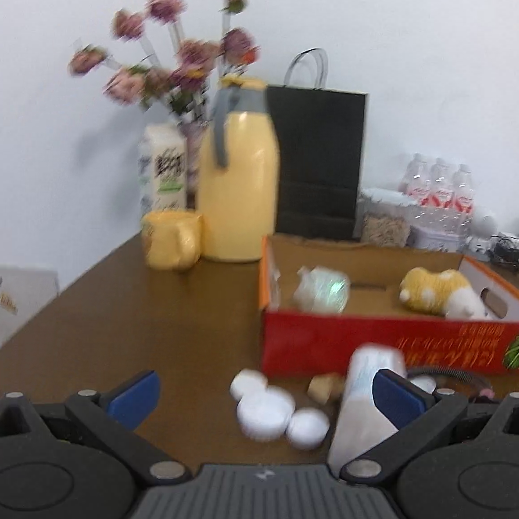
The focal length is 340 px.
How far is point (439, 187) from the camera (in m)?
0.699
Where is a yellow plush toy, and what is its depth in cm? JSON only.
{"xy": [447, 294], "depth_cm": 39.6}
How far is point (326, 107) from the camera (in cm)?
58.4
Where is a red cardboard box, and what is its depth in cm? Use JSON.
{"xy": [302, 343], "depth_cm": 27.4}
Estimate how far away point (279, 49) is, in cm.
62.3
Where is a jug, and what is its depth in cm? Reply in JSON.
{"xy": [240, 148], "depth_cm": 49.2}
